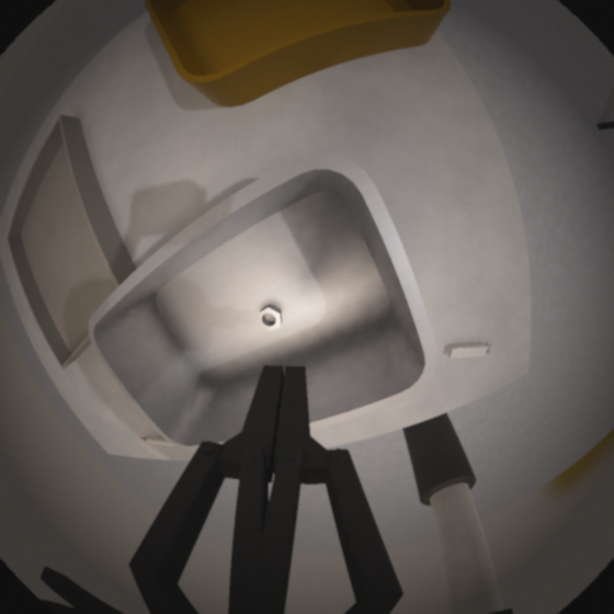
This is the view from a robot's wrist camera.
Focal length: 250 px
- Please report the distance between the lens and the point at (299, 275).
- 171 mm
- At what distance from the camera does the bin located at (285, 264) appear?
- 169 mm
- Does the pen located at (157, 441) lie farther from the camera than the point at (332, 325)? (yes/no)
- Yes
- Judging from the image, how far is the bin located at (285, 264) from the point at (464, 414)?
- 1720 mm
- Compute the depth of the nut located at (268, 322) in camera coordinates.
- 183 mm
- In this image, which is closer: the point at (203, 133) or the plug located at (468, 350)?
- The point at (203, 133)
